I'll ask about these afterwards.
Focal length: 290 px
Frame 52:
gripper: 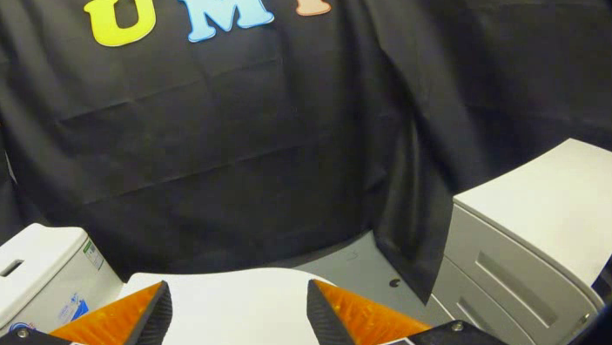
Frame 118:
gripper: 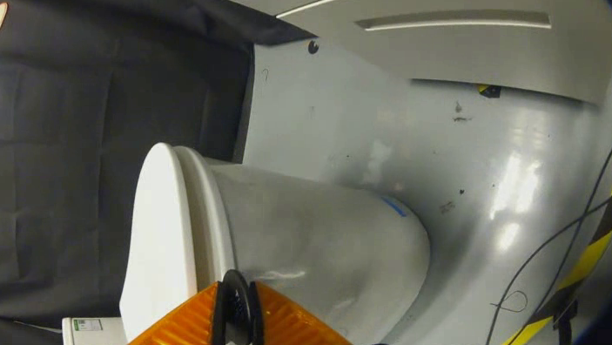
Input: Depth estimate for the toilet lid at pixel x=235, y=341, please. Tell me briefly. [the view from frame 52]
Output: Maybe 34.0 centimeters.
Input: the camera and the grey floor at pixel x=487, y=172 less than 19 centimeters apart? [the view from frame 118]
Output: no
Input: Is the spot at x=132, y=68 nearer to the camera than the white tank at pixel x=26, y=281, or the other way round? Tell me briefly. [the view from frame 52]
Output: The white tank at pixel x=26, y=281.
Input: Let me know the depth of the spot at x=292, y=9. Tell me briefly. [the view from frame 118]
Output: Roughly 27.5 centimeters.
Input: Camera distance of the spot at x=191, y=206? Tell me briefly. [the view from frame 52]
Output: 110.2 centimeters from the camera.
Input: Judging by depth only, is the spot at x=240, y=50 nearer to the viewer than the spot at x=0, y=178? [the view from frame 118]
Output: no
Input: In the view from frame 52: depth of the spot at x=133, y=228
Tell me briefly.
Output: 103.3 centimeters from the camera.
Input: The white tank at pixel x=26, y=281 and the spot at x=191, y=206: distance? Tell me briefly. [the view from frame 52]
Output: About 86.6 centimeters, straight-line.
